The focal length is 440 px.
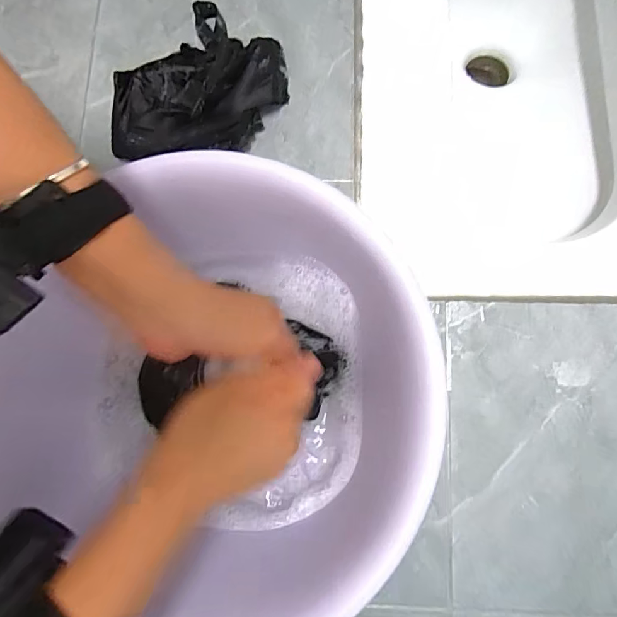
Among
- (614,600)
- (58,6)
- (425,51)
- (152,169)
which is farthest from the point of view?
(425,51)

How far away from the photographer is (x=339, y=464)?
1.366 ft

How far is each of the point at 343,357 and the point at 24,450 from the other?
281mm

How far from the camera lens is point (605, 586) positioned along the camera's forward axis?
40.8 cm

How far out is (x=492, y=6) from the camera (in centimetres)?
56.6

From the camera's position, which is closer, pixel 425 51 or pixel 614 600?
pixel 614 600

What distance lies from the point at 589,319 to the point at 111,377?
1.537 feet

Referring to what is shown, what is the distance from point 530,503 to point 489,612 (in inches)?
3.90

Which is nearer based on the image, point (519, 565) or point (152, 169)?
point (152, 169)

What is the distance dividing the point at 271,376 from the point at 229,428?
0.122ft

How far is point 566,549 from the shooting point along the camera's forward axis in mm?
413

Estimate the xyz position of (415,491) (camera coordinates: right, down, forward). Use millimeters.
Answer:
(77, 126, 323)

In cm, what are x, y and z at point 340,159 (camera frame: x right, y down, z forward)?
(3.5, -16.3, 46.1)

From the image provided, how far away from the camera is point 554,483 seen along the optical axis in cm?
41.3

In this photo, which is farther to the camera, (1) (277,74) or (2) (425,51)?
(2) (425,51)

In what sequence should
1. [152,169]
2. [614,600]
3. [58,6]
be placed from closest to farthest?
[152,169], [614,600], [58,6]

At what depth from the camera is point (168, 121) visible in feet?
1.51

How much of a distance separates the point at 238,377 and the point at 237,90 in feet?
1.00

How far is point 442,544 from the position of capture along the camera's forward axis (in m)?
0.43

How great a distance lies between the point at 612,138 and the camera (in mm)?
454

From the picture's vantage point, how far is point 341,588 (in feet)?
1.06

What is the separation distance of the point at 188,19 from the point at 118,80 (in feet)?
0.38

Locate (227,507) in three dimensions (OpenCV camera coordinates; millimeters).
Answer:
(-69, 173, 429)
